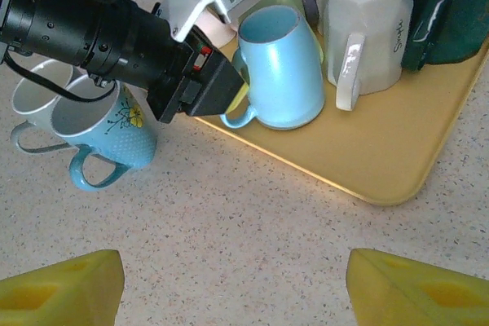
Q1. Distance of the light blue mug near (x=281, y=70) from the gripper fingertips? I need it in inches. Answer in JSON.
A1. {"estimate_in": 8.7}

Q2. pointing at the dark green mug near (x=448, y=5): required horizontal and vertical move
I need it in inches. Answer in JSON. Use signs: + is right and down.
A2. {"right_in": 7.7, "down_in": -2.4}

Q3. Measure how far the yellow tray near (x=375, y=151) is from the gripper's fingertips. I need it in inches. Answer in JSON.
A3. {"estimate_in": 10.2}

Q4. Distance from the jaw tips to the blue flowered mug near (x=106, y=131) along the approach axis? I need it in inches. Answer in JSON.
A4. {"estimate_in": 8.3}

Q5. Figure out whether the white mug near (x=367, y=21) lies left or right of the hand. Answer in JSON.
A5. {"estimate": "right"}

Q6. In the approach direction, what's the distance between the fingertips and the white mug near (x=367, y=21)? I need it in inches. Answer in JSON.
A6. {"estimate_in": 9.0}

